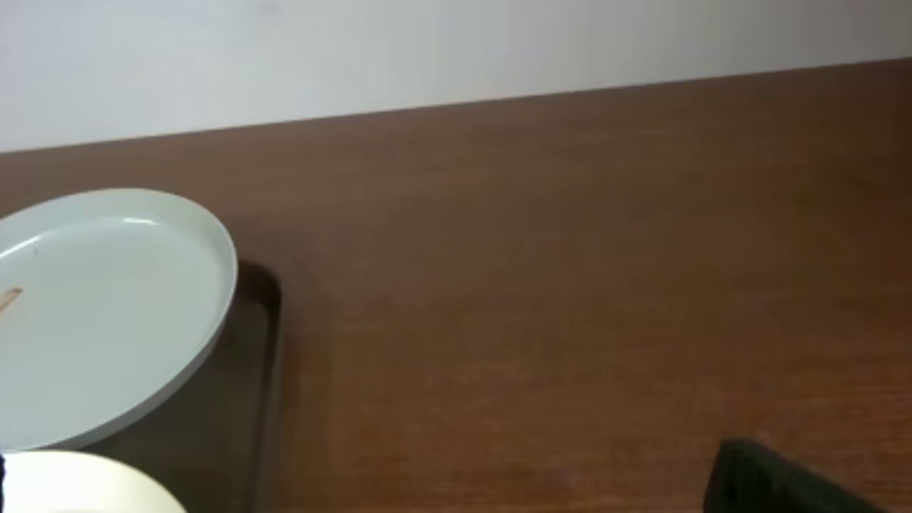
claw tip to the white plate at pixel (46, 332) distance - 34 centimetres
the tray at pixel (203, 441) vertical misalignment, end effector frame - 16 centimetres down
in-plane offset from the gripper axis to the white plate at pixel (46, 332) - 17 centimetres to the left / 16 centimetres down
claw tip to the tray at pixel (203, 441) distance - 25 centimetres
